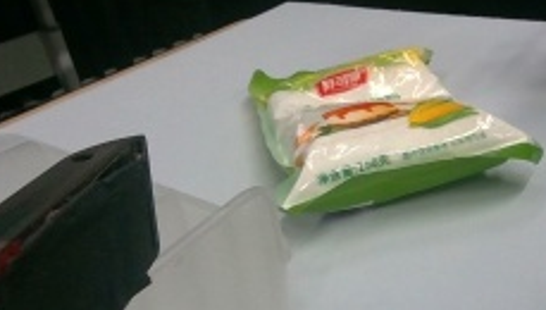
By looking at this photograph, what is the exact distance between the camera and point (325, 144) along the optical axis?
0.893ft

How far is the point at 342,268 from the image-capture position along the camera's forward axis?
24.8 cm

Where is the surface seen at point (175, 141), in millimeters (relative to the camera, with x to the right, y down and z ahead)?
(-69, -10, 395)

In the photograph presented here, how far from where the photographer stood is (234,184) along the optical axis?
0.331 metres

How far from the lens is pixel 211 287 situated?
0.149 m

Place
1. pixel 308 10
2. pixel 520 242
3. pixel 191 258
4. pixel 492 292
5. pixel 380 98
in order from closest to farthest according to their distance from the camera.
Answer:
pixel 191 258 → pixel 492 292 → pixel 520 242 → pixel 380 98 → pixel 308 10

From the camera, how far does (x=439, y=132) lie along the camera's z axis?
265 mm

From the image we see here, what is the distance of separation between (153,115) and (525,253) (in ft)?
1.030

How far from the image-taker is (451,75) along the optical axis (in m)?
0.421

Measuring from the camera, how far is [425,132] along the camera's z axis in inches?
10.51

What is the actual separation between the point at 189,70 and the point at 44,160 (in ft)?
0.881

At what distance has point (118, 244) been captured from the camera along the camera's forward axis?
3.22 inches

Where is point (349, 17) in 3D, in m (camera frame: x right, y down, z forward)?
(0.092, -0.164, 0.610)

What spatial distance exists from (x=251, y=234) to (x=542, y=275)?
144 millimetres

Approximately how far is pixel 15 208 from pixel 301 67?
1.424ft

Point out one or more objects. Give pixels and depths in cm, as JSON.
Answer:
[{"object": "tray wall", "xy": [196, 308], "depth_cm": 14.7}, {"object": "bag", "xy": [385, 134], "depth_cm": 27.1}]

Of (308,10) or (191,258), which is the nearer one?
(191,258)

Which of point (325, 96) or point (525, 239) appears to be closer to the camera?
point (525, 239)
